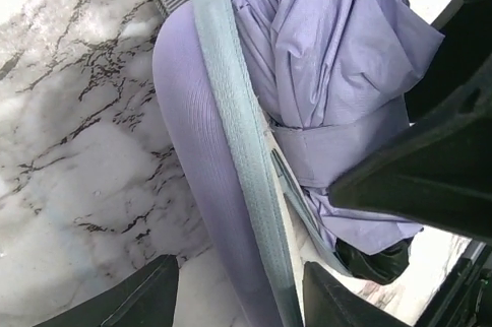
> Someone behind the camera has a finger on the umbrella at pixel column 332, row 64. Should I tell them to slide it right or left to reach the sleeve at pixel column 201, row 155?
left
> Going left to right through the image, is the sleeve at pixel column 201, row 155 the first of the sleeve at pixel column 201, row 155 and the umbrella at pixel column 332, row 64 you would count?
yes
